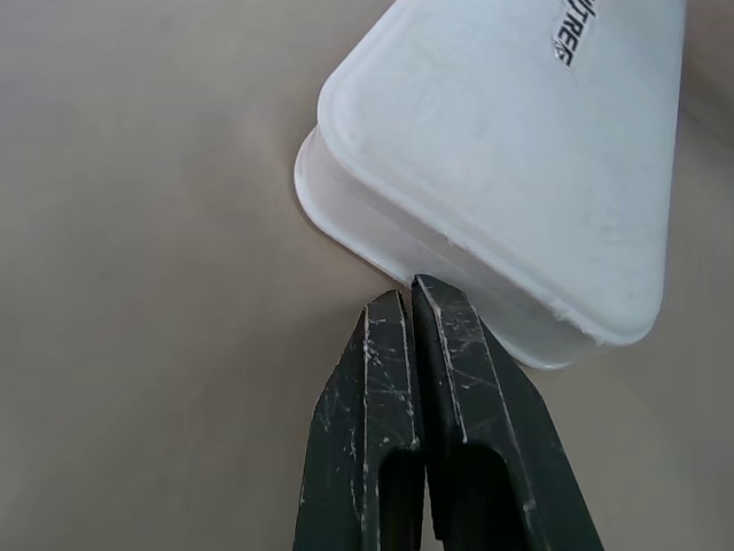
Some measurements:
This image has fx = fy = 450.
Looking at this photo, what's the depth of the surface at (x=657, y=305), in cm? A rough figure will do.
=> 10 cm
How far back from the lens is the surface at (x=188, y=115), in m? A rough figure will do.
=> 0.10 m
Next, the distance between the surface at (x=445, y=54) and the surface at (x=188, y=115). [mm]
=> 60 mm
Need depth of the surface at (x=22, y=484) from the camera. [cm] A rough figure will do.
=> 7 cm
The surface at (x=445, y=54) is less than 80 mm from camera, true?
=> No
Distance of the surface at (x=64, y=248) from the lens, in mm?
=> 83 mm
